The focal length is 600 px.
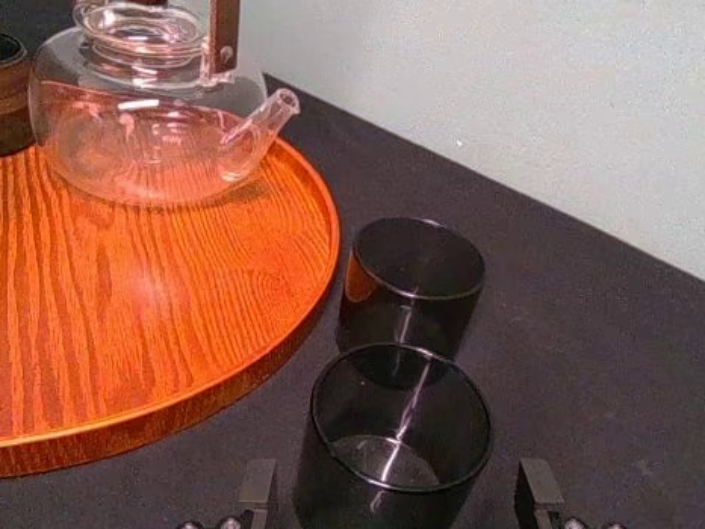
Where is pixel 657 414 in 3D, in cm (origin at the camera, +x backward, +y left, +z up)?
(-30.4, -16.2, -8.0)

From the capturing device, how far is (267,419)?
266 mm

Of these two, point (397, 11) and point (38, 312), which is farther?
point (397, 11)

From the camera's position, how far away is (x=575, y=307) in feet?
1.212

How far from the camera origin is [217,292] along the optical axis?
0.324 meters

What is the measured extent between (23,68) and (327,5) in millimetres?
257

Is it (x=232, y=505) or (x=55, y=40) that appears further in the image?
(x=55, y=40)

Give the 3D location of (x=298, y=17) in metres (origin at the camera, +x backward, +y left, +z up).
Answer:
(-0.551, 0.048, 0.222)

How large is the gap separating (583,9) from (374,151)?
0.601 ft

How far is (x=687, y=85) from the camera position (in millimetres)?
388

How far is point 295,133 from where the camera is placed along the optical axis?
1.639ft

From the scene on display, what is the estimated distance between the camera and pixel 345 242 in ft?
1.255

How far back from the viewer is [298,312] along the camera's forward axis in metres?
0.316

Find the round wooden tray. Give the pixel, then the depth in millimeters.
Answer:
[117,351], 280 millimeters

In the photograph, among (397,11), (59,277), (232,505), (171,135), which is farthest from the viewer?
(397,11)

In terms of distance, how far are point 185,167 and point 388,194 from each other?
0.153 metres

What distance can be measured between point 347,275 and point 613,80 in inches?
10.16

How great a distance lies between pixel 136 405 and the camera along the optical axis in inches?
10.12
